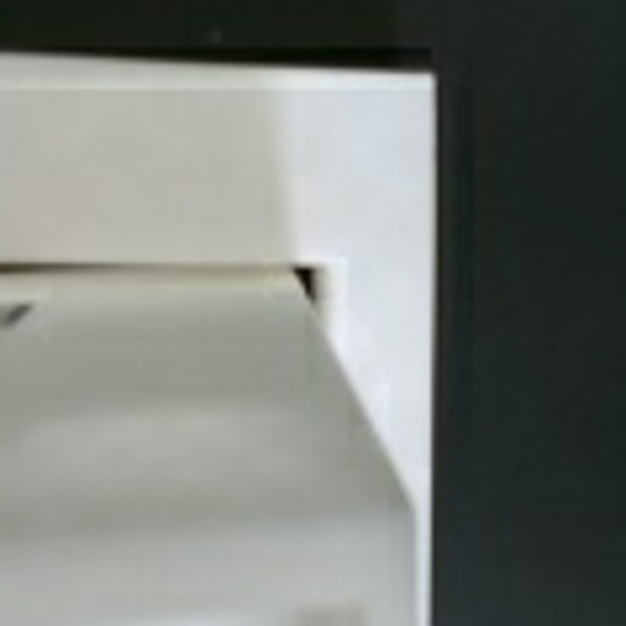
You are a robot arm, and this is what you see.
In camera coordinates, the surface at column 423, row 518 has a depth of 6.2 inches.
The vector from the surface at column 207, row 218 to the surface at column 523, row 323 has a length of 3.1 inches.
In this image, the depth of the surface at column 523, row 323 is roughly 7.4 inches.
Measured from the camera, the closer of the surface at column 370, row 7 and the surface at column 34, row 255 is the surface at column 34, row 255.
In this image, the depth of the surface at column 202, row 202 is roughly 5.8 inches.
